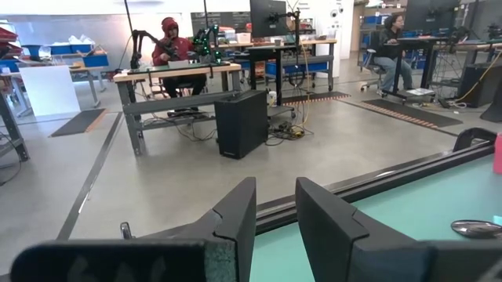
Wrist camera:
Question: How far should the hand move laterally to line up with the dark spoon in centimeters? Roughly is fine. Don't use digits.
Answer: Right by twenty-seven centimetres.

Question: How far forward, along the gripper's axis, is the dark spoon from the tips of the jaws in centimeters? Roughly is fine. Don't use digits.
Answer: Seventeen centimetres.

